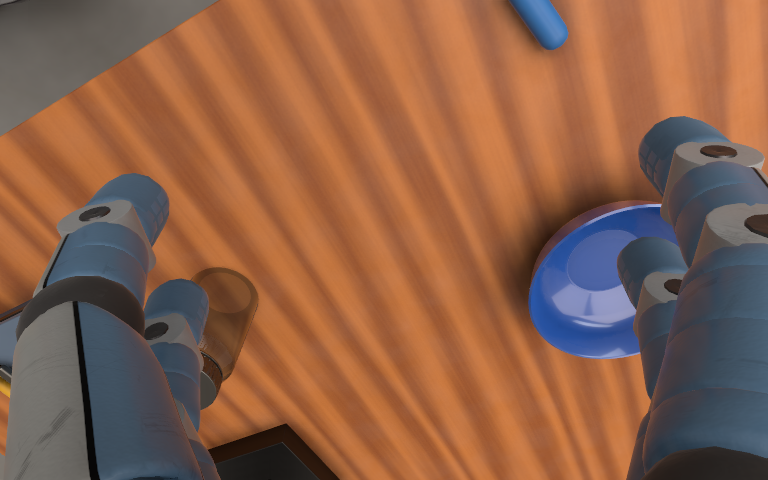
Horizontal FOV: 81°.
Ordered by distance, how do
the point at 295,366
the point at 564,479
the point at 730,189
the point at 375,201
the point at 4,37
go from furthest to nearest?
the point at 4,37 > the point at 564,479 > the point at 295,366 > the point at 375,201 > the point at 730,189

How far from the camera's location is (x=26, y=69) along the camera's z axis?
1.117 meters

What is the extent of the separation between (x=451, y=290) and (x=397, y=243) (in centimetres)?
8.5

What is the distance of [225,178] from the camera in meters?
0.423

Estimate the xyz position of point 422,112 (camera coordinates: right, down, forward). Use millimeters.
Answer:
(33, -111, 390)

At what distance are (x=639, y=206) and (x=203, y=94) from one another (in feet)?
1.244

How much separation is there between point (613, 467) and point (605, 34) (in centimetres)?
60.2

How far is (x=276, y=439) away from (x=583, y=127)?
51.9cm

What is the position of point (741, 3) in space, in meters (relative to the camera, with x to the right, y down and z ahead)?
(0.275, -0.182, 0.346)

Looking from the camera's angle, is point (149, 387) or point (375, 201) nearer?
point (149, 387)

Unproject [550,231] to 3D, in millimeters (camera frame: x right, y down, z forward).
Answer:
(167, -9, 452)

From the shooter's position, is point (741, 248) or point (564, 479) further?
point (564, 479)

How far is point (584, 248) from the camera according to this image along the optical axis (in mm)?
454

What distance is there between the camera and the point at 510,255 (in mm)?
467

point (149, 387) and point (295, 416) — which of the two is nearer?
point (149, 387)

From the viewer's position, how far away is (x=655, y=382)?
0.100 metres

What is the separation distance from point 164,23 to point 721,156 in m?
1.236

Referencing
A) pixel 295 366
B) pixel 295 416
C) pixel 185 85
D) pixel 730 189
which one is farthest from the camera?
pixel 295 416

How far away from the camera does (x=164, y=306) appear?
0.132 metres

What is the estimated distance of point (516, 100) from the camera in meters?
0.385

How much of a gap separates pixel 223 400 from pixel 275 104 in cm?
39.9

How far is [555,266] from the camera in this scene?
1.504 feet

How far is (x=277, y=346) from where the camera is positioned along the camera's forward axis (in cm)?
53.5
